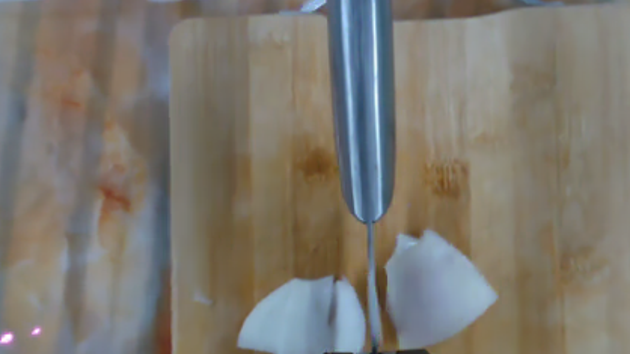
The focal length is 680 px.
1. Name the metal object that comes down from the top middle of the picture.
A knife
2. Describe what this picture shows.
A metal-handled knife is held between white pieces that look like onion, on a light wooden cutting board.
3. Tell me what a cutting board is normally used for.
It gives a surface for chopping food on.
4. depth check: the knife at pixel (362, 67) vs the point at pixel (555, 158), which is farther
the point at pixel (555, 158)
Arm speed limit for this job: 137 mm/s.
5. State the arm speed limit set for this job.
137 mm/s
